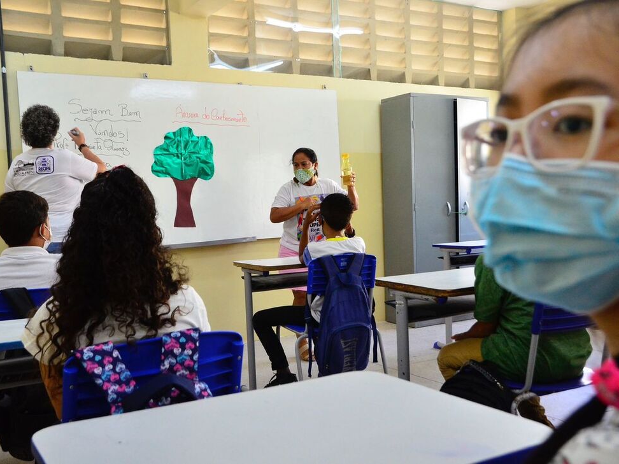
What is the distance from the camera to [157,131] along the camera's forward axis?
460 cm

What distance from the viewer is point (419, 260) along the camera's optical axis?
5493 mm

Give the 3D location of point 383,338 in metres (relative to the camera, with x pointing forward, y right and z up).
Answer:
(4.97, 0.63, -0.90)

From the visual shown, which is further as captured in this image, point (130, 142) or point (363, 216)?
point (363, 216)

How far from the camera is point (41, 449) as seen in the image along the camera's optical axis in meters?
0.84

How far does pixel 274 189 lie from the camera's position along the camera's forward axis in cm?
512

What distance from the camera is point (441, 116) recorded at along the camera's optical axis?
18.6 feet

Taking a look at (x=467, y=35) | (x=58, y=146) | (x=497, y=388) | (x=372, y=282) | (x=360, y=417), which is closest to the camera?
(x=360, y=417)

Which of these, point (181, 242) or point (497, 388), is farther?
point (181, 242)

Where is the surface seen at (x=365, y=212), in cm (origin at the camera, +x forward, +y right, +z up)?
(571, 54, 19)

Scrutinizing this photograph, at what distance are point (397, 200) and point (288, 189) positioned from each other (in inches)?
61.5

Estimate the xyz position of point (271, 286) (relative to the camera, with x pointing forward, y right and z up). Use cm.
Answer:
(360, -23, -33)

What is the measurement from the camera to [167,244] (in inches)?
180

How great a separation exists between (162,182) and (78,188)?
1165 mm

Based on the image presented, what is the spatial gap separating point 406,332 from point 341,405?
5.14 feet

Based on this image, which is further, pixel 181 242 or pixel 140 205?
pixel 181 242

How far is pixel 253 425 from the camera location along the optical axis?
35.6 inches

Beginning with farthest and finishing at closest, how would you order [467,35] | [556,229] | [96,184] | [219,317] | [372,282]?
[467,35]
[219,317]
[372,282]
[96,184]
[556,229]

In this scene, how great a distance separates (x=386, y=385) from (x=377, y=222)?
15.6 ft

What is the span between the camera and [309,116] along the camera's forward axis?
5309 millimetres

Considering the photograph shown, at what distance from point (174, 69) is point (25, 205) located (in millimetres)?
2501

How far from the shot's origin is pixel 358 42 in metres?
5.70

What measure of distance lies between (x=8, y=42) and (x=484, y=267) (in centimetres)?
372
